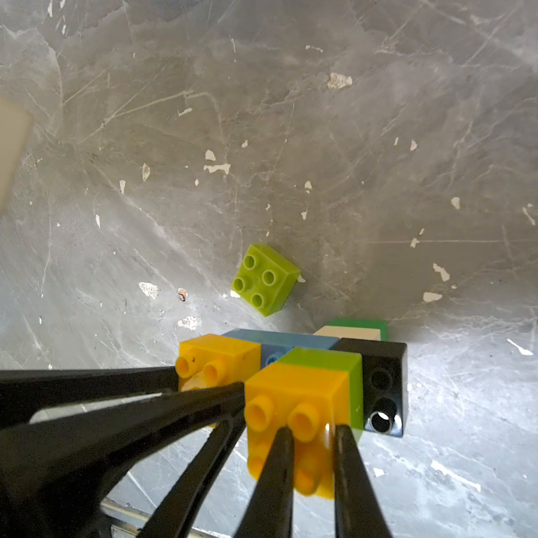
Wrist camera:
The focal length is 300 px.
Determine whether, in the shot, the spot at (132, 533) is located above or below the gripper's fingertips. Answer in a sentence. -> The spot at (132, 533) appears below the gripper's fingertips in the shot.
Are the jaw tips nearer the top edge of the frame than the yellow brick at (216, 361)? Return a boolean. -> False.
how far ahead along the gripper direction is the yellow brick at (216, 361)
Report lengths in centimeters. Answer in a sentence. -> Projected onto the approach axis, the distance from the fingertips to the yellow brick at (216, 361) comes to 3.3 centimeters.
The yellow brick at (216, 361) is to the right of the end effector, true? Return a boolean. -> False
